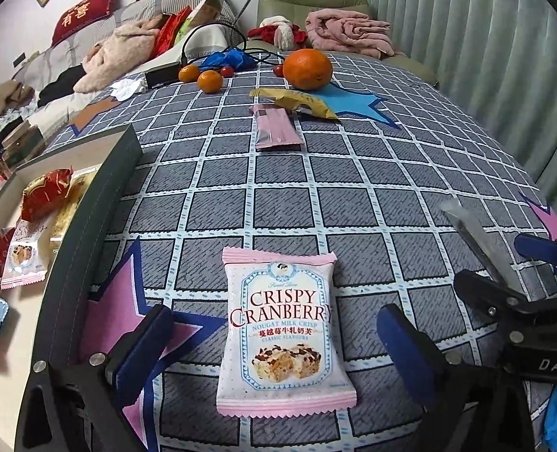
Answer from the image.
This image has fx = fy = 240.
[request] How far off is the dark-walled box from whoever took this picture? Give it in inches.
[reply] around 4.4 in
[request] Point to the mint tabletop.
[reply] I can't spot any mint tabletop.
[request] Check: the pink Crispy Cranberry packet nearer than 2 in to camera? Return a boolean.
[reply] false
